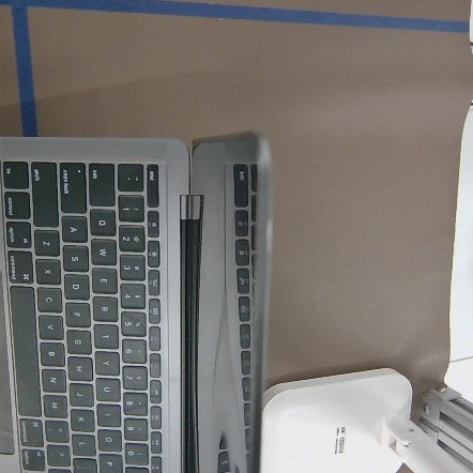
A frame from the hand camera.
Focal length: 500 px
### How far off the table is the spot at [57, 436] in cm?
It's 3.3 cm up.

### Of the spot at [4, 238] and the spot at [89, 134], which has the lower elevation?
The spot at [89, 134] is lower.

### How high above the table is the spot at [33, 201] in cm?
It's 2.6 cm up.

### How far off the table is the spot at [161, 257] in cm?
It's 5.6 cm up.

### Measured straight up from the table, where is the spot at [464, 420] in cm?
Its height is 5.0 cm.

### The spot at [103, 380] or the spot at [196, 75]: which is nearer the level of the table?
The spot at [196, 75] is lower.

